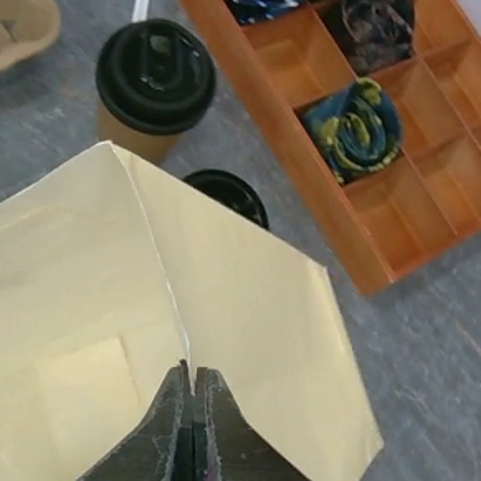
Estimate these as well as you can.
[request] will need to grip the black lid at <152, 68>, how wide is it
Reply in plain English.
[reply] 8.5 cm
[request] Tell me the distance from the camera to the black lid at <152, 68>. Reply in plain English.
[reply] Depth: 45.7 cm.
